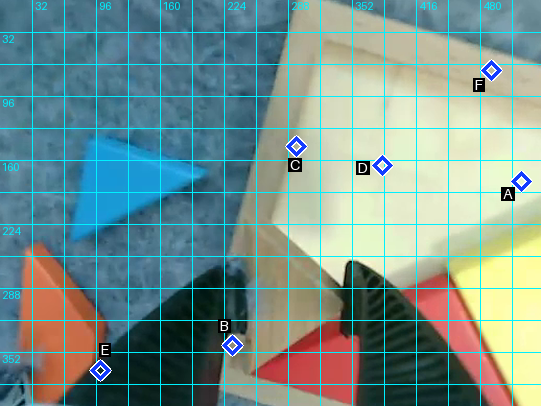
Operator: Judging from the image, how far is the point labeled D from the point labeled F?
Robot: About 3.6 centimeters, straight-line.
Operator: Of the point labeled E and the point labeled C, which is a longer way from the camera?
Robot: My answer is the point labeled C.
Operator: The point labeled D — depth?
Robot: Roughly 13.2 centimeters from the viewpoint.
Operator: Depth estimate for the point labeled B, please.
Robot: It's about 14.9 centimeters away.
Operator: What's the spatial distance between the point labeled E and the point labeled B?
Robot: Best guess: 6.8 centimeters.
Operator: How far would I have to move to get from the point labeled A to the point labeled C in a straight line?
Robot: Straight line: 6.3 centimeters.
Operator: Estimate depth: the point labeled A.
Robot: The camera is 12.8 centimeters from the point labeled A.
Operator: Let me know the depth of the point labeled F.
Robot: I'd estimate 11.5 centimeters.
